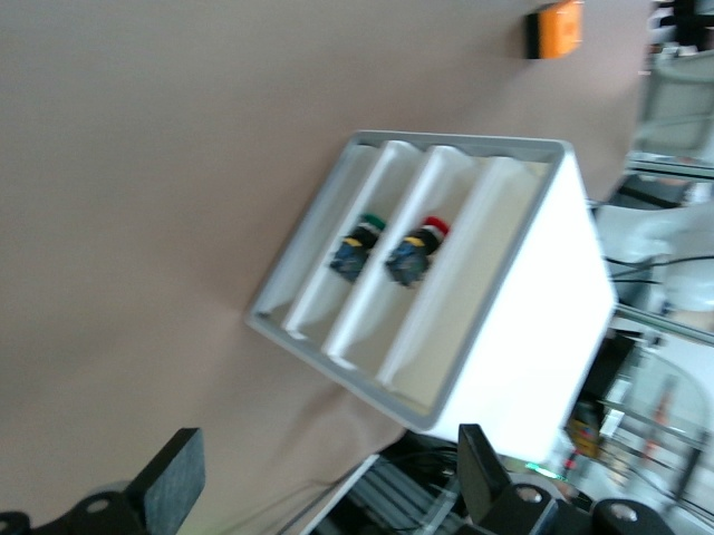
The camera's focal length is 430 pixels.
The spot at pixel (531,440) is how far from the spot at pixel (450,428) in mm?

221 mm.

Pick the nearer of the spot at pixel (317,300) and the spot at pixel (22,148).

The spot at pixel (22,148).

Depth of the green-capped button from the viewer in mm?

481 mm.

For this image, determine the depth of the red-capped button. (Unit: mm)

451 mm.

